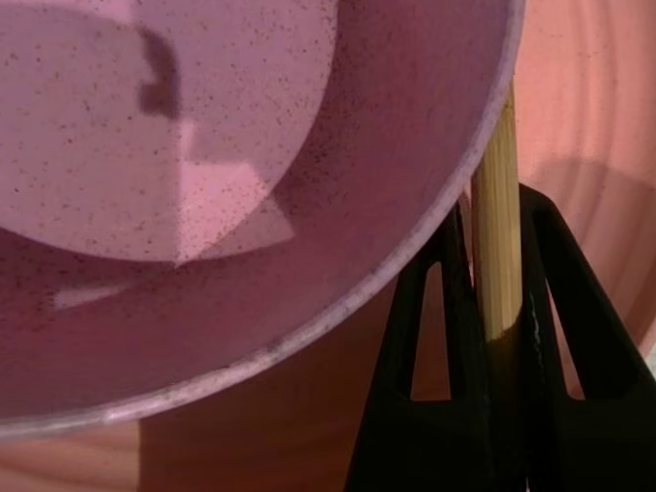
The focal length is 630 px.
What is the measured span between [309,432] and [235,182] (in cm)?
5.1

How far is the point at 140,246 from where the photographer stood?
0.410 ft

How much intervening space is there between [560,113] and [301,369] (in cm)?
8.0

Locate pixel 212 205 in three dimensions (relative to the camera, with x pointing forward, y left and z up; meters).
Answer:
(0.128, 0.022, 0.008)

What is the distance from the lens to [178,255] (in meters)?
0.13

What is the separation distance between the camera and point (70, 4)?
124mm

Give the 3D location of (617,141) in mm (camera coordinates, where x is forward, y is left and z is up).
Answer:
(134, -66, 24)

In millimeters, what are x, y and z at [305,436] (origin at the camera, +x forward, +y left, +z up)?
(122, 4, -37)

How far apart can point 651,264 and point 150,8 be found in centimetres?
11.4

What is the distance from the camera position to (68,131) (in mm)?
124

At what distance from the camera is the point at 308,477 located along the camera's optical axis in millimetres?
120

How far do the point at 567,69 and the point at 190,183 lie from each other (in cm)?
8.6

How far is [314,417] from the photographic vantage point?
0.404 feet

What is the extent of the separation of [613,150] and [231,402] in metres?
0.10

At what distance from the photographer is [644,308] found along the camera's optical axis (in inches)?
4.77

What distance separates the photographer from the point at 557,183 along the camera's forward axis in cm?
13.5

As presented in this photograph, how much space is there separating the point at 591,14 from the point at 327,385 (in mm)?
101

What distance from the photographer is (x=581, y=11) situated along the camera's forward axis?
0.443 feet
